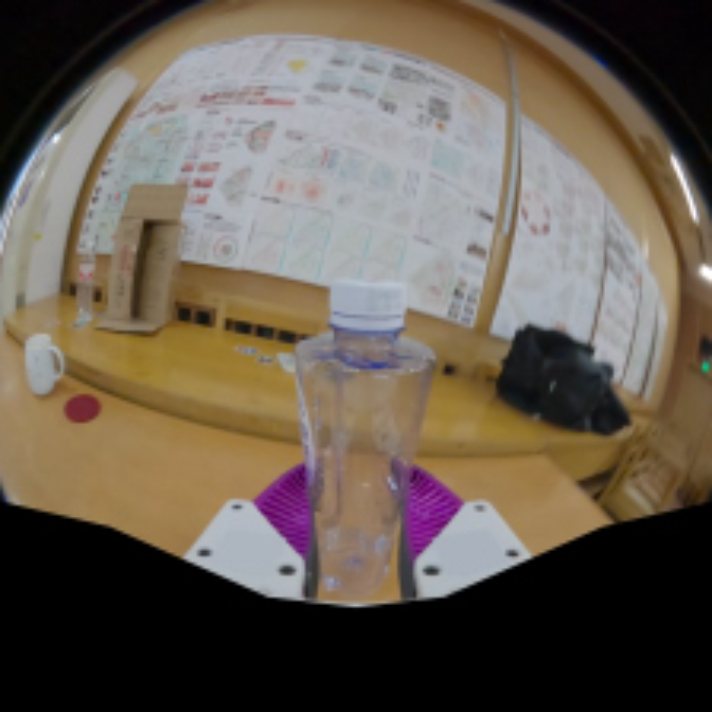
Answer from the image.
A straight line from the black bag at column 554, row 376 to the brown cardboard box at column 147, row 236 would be 49.9 inches long.
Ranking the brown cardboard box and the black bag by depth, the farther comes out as the black bag.
